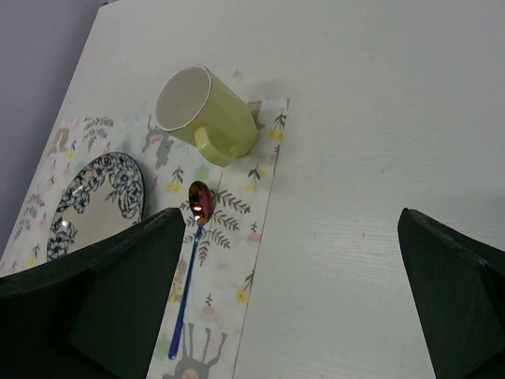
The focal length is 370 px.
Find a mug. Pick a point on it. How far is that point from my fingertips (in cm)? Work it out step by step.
Where the fingertips would meet: pixel (288, 215), depth ≈ 14.9 cm
Mug: pixel (205, 103), depth ≈ 37.5 cm
Ahead = object depth − fingertip depth = 37.5 − 14.9 = 22.6 cm
Right of the fingertips ≈ -8.5 cm
Down from the fingertips ≈ -8.2 cm
Straight-line distance = √(ahead² + right² + down²) = √(22.6² + (-8.5)² + (-8.2)²) = 25.5 cm
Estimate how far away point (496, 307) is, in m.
0.076
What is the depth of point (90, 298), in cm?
8.2
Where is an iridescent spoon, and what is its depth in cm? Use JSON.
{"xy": [199, 193], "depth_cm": 45.3}
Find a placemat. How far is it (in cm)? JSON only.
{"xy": [172, 164], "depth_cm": 53.2}
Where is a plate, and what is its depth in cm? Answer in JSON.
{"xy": [101, 202], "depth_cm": 57.3}
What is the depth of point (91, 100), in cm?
72.0
